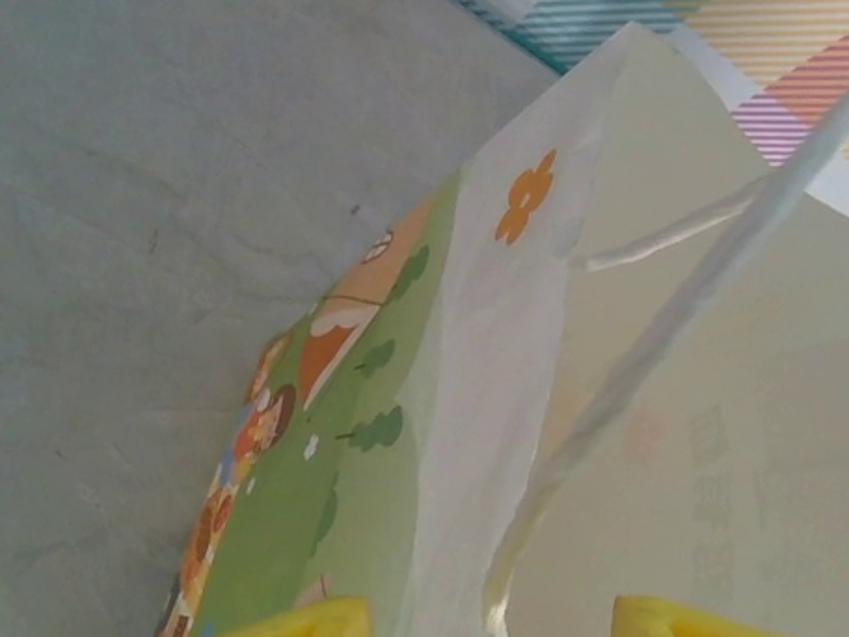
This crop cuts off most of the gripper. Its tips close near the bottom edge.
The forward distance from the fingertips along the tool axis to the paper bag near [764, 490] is 12.1 centimetres.
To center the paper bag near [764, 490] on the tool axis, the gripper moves 8.8 centimetres right and 6.7 centimetres down.
